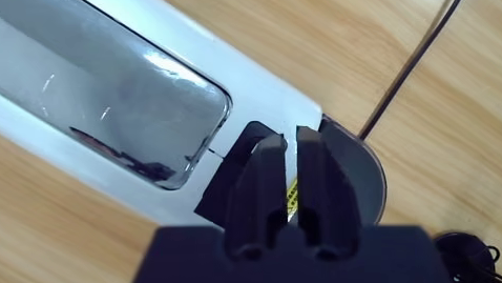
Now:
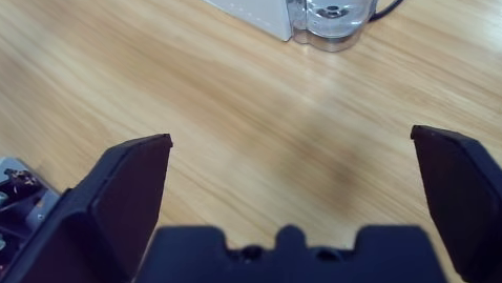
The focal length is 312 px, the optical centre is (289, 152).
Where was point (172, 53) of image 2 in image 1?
[109, 213]
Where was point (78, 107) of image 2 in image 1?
[7, 276]
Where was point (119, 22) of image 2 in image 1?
[33, 172]
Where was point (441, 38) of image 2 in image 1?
hidden
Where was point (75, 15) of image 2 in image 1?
out of view
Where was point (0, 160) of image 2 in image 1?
out of view
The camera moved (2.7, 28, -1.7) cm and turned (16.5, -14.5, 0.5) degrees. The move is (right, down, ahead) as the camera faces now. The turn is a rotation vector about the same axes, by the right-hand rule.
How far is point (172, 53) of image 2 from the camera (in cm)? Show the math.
In image 1: (109, 213)
Lens distortion: small
Without the rotation = (109, 213) rotated by (-16.5, 14.5, -0.5) degrees = (192, 304)
Shift in y = 304 - 53 = 251 px
Pixels from centre = 304 - 152 = 152 px
Depth = (focal length · move down - pixels from centre · move ahead) / shift = (312 · 28 - 152 · (-1.7)) / 251 = (8736 - (-258.4)) / 251 = 8994.4 / 251 = 35.8 cm
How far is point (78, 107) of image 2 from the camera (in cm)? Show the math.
In image 1: (7, 276)
Lens distortion: too large to triangulate
Estimated depth ≈ 35.3 cm
